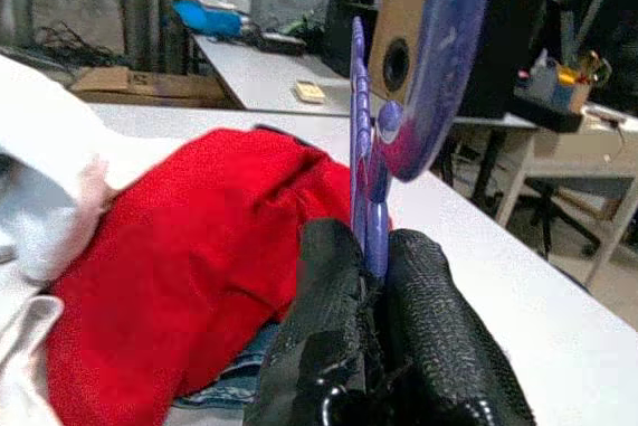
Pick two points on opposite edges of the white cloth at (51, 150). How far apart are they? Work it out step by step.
True span: about 8.9 cm
Opposite edges: (10, 237), (77, 99)
Apparent span = sqrt((77 - 10)^2 + (237 - 99)^2) = 153 px
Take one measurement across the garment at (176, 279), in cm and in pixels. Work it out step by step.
True span: about 21.2 cm
Opposite edges: (53, 406), (306, 147)
Apparent span = sqrt((306 - 53)^2 + (406 - 147)^2) = 362 px
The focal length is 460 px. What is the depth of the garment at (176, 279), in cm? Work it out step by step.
Depth = focal length * true span / apparent span = 460 * 21.2 / 362 = 26.9 cm
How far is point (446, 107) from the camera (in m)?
0.054
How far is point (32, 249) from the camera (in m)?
0.246
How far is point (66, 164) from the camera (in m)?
0.224
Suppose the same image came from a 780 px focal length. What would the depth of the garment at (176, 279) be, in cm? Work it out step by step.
Depth = focal length * true span / apparent span = 780 * 21.2 / 362 = 45.7 cm
